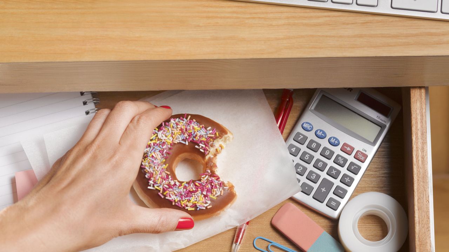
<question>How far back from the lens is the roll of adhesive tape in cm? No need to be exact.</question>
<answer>49 centimeters</answer>
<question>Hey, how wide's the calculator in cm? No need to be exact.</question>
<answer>7 centimeters</answer>
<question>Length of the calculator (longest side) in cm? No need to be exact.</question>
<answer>12 centimeters</answer>
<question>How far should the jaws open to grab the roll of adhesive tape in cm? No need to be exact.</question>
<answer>6 centimeters</answer>
